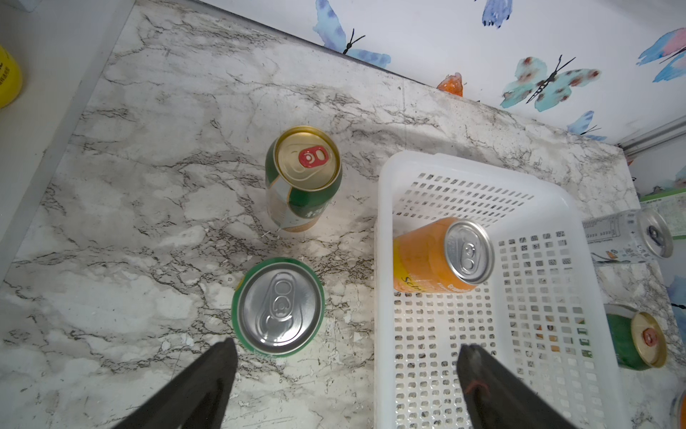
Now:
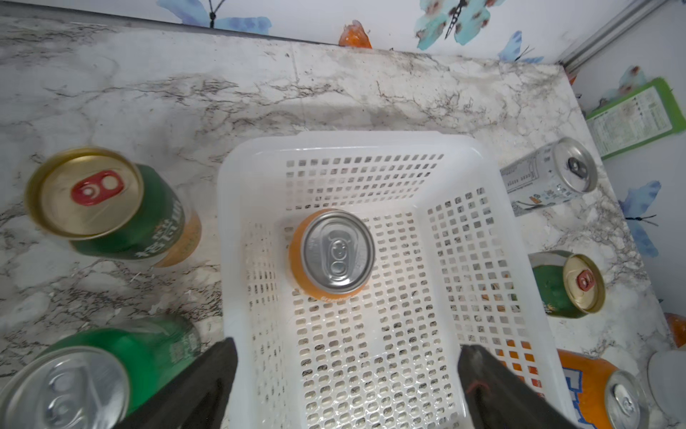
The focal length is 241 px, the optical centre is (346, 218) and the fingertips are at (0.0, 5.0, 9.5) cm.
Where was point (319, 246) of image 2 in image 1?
[455, 244]
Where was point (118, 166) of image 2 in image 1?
[326, 145]
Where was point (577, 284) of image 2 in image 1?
[643, 338]
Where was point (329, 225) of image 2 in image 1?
[463, 230]
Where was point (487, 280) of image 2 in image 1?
[556, 313]
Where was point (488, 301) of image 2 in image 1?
[554, 332]
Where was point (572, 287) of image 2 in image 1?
[638, 340]
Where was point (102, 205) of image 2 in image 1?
[314, 169]
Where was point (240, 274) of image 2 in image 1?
[391, 251]
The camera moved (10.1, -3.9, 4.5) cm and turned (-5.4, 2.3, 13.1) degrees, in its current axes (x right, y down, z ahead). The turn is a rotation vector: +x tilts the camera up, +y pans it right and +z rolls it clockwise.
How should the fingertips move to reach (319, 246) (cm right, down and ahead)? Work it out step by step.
Match in image 1: (455, 244)
Lens distortion: small
With the camera's turn undone = (455, 244) rotated by (5.4, -2.3, -13.1) degrees = (444, 197)
Shift in x = 444 - 319 = 125 px
Pixels from centre = 444 - 346 = 98 px
Depth = (focal length * move right - pixels from centre * move ahead) / shift = (241 * 10.1 - 98 * 4.5) / 125 = (2434.1 - 441) / 125 = 1993.1 / 125 = 15.9 cm
Right of the camera = (x - centre x) * depth / focal length = (319 - 346) * 15.9 / 241 = -1.8 cm
Down from the camera = (y - centre y) * depth / focal length = (246 - 218) * 15.9 / 241 = 1.8 cm
From the fingertips = (right, down, depth) - fingertips = (-1.8, 1.8, 15.9) - (0.0, 5.0, 9.5) = (-1.8, -3.2, 6.4) cm
Between the fingers? no
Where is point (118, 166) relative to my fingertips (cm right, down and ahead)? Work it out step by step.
Match in image 1: (326, 145)
Lens distortion: small
With the camera's turn undone = (326, 145) rotated by (5.4, -2.3, -13.1) degrees = (296, 127)
Shift in x = 296 - 118 = 178 px
Pixels from centre = 296 - 346 = -50 px
Depth = (focal length * move right - pixels from centre * move ahead) / shift = (241 * 10.1 - (-50) * 4.5) / 178 = (2434.1 - (-225)) / 178 = 2659.1 / 178 = 14.9 cm
Right of the camera = (x - centre x) * depth / focal length = (118 - 346) * 14.9 / 241 = -14.1 cm
Down from the camera = (y - centre y) * depth / focal length = (166 - 218) * 14.9 / 241 = -3.2 cm
From the fingertips = (right, down, depth) - fingertips = (-14.1, -3.2, 14.9) - (0.0, 5.0, 9.5) = (-14.1, -8.2, 5.4) cm
Between the fingers? no
